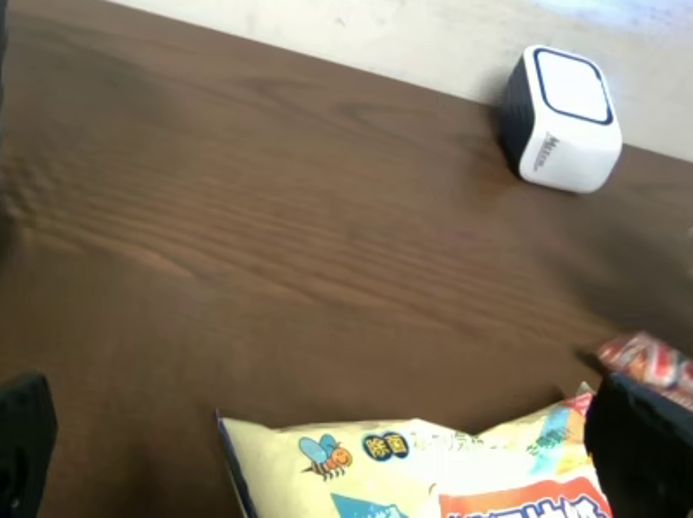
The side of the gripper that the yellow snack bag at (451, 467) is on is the right.
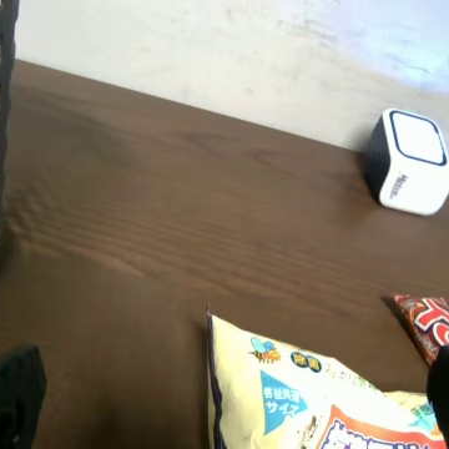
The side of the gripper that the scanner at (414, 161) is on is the right.
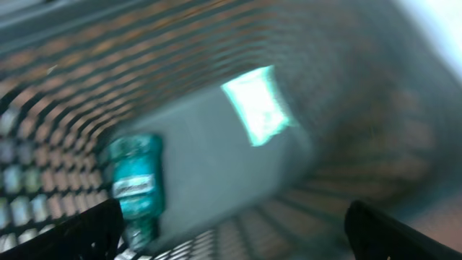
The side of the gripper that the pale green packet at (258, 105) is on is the right.
